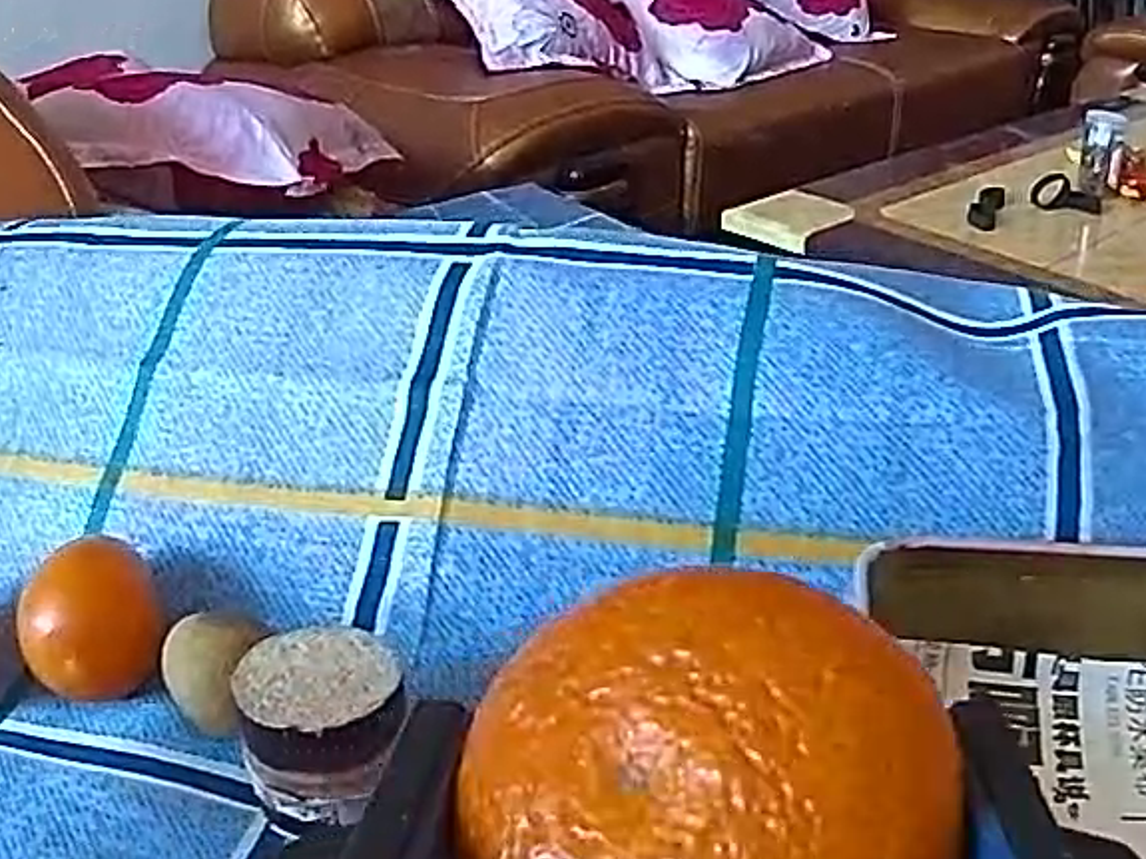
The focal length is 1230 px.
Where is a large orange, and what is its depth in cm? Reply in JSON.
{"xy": [708, 782], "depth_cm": 9.3}
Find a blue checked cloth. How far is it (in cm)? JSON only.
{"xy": [433, 431], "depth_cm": 29.1}
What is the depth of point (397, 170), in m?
1.745
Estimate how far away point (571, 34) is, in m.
2.127
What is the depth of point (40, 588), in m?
0.239
